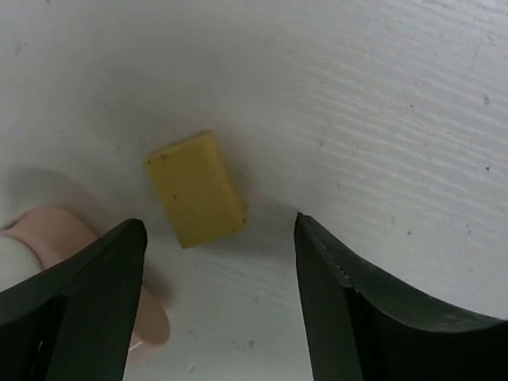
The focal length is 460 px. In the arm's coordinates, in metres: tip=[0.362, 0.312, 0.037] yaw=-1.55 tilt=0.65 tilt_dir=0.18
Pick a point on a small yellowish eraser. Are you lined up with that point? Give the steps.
Small yellowish eraser: at (190, 175)
Where the gripper would land, going straight down: (219, 226)
Offset right in the image ≈ -0.008 m
Offset up in the image ≈ 0.018 m
Image right, in the arm's axes = (cos(yaw), sin(yaw)) = (cos(-1.55), sin(-1.55)) = (0.021, -1.000)
Image up, in the arm's axes = (-sin(yaw), cos(yaw)) = (1.000, 0.021)
Move = offset right · image right + offset up · image up = -0.008 · (0.021, -1.000) + 0.018 · (1.000, 0.021) = (0.018, 0.008) m
New position = tip + move = (0.362, 0.312) + (0.018, 0.008) = (0.380, 0.320) m
Length of the move = √(0.018² + 0.008²) = 0.01970 m
Lined up (within 0.02 m)? 0.01970 < 0.02, so yes
